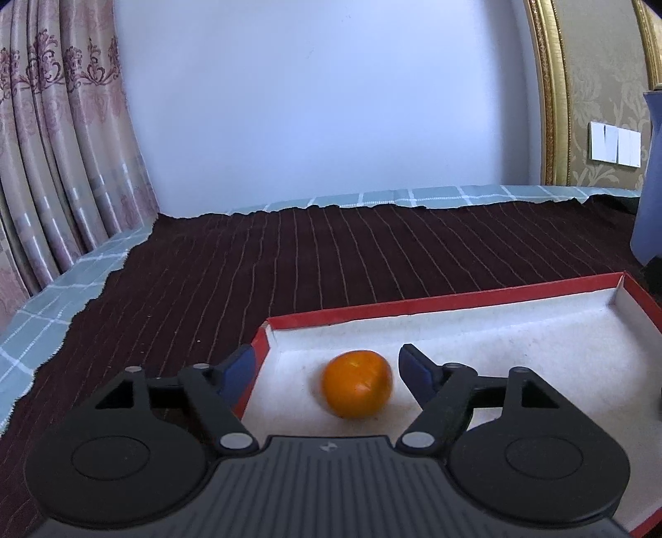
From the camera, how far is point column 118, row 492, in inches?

1.4 in

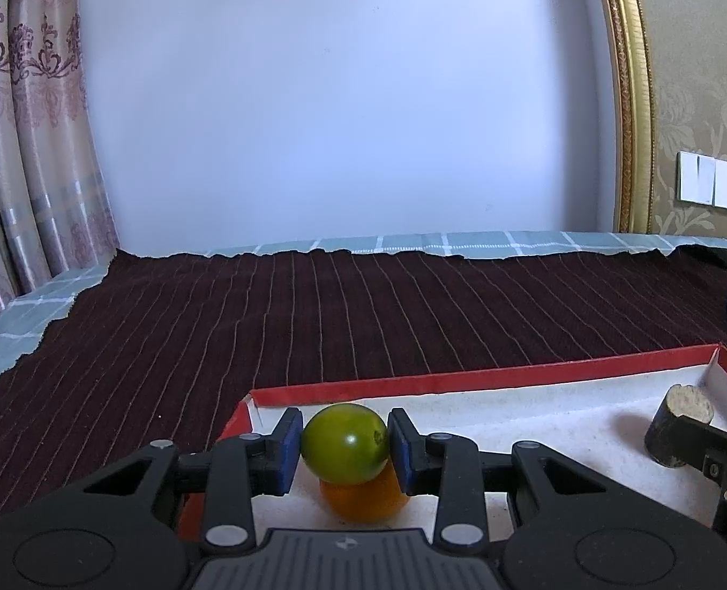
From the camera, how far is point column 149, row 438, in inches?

8.8 in

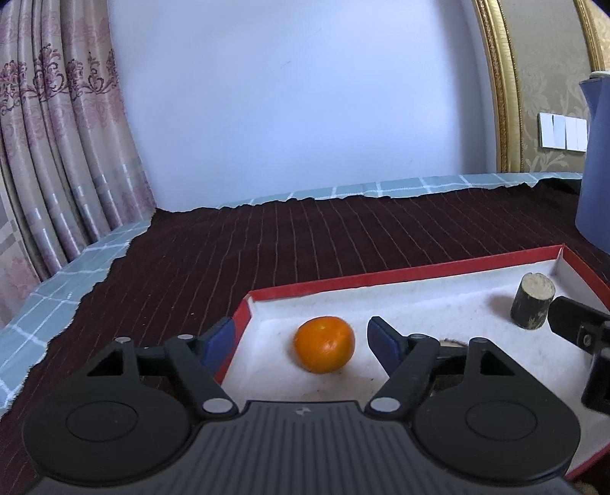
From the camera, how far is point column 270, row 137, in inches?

32.2 in

